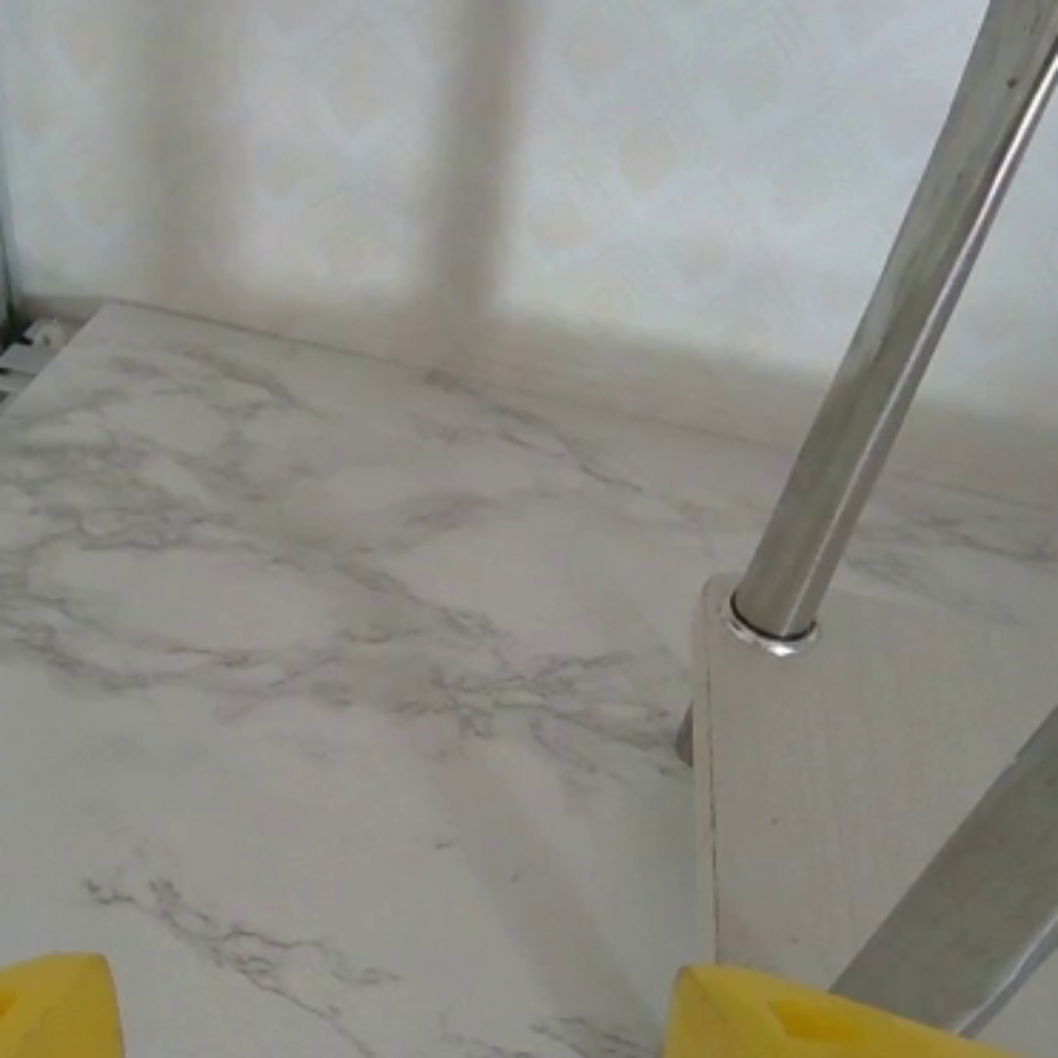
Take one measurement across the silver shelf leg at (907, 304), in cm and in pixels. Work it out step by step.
Real size ≈ 1.9 cm
Opposite edges: (874, 289), (944, 321)
Apparent size = √((944 - 874)² + (321 - 289)²) = 77 px
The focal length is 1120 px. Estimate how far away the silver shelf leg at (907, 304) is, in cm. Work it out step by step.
Distance = focal length × real size / apparent size = 1120 × 1.9 / 77 = 27.6 cm
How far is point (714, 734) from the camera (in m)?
0.32
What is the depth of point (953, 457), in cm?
52.1
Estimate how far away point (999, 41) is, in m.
0.23
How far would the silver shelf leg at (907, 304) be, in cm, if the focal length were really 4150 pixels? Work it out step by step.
Distance = focal length × real size / apparent size = 4150 × 1.9 / 77 = 102.4 cm
